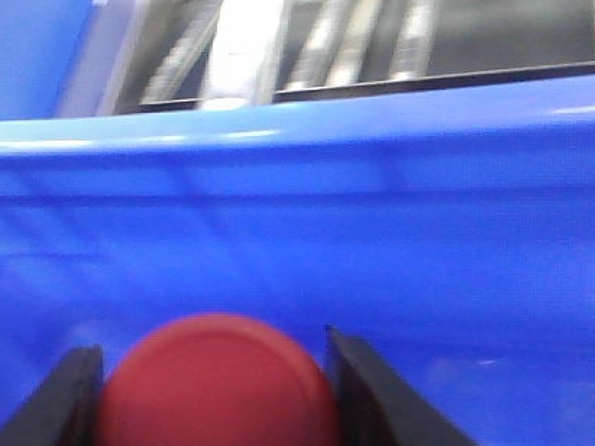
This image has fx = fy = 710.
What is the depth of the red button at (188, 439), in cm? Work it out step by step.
True size: about 3.5 cm
Edges: (96, 439), (339, 439)
Apparent size = 339 - 96 = 243 px
Distance = focal length * true size / apparent size = 710 * 3.5 / 243 = 10.2 cm
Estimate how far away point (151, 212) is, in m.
0.262
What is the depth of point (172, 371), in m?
0.108
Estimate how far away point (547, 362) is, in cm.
29.5
